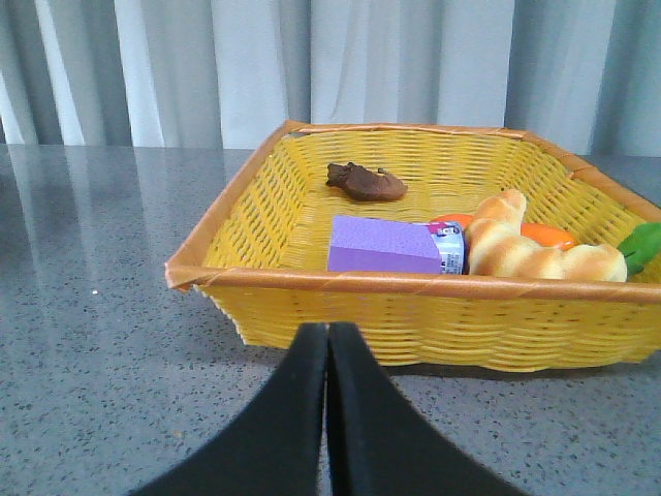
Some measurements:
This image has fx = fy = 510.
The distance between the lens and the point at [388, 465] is 0.062 meters.
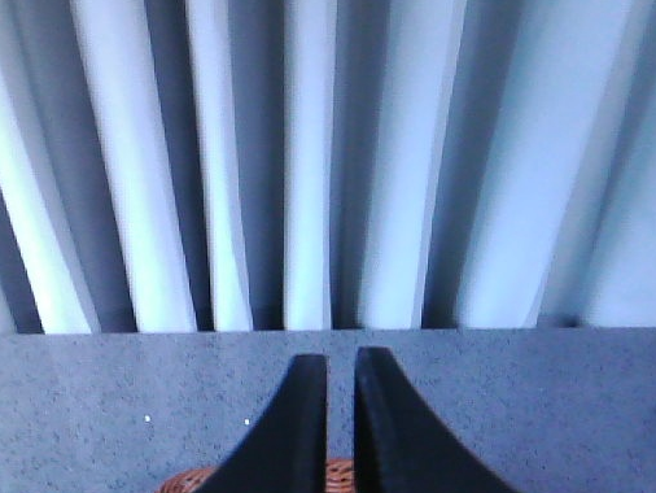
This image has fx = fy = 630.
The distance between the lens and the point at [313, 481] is 0.078 meters.
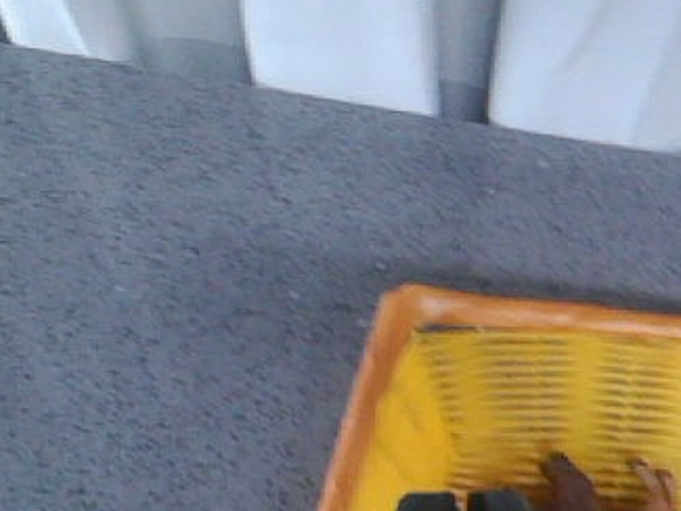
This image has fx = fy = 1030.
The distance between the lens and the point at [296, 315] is 0.491 meters.
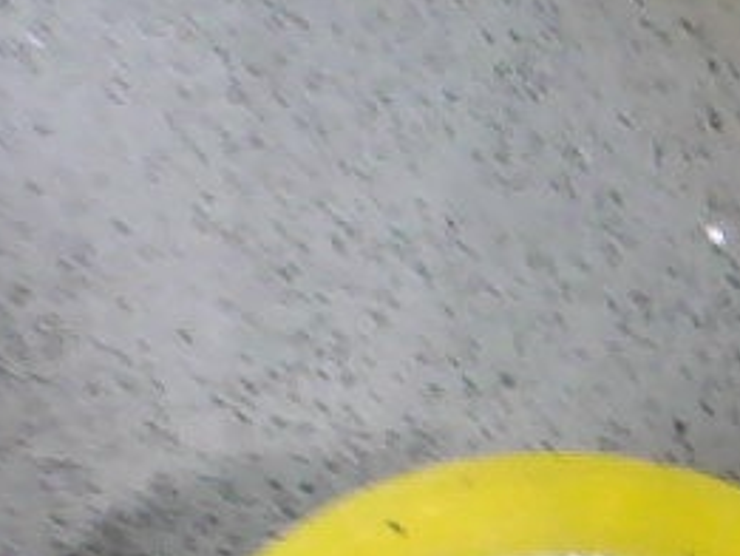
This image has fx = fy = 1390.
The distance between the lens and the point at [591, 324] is 0.253 meters.
